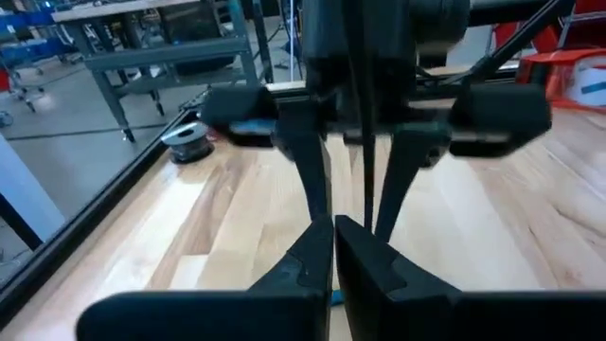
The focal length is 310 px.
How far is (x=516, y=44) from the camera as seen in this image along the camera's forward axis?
50.0cm

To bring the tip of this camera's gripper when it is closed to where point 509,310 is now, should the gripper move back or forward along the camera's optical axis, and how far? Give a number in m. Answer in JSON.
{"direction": "back", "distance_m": 0.075}

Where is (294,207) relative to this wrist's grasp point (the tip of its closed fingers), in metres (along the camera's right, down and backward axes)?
(-0.022, 0.019, -0.231)

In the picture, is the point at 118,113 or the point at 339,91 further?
the point at 118,113

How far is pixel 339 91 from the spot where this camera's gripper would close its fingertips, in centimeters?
8.7

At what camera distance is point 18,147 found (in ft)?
9.307

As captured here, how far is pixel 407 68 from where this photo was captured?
0.147 m

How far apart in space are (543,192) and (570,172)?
53 millimetres

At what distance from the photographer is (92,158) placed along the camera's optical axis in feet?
8.045

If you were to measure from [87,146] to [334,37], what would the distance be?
320.3 cm

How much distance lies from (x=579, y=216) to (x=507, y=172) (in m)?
0.080

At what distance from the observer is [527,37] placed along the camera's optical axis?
491mm

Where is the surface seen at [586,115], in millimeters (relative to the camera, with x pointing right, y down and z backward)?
(393, -82, -425)

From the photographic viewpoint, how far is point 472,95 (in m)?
0.163

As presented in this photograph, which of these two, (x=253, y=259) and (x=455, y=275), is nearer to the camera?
(x=455, y=275)

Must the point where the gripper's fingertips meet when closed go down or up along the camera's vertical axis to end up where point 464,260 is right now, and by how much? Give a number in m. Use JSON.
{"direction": "down", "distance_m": 0.053}

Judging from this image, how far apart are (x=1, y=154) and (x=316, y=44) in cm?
177.4

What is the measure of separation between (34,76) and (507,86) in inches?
232.82

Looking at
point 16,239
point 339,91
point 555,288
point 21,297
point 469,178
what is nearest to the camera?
point 339,91

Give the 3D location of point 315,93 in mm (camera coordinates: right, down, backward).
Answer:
(6, -46, -174)

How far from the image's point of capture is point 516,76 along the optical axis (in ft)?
1.608

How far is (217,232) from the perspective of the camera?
12.69 inches

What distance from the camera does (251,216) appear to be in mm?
338

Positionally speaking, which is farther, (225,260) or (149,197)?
(149,197)

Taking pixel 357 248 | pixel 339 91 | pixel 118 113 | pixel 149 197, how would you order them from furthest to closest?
pixel 118 113 → pixel 149 197 → pixel 339 91 → pixel 357 248

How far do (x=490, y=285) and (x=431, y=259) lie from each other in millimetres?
46

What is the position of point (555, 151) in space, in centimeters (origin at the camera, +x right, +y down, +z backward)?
(30.1, -2.7, -36.5)
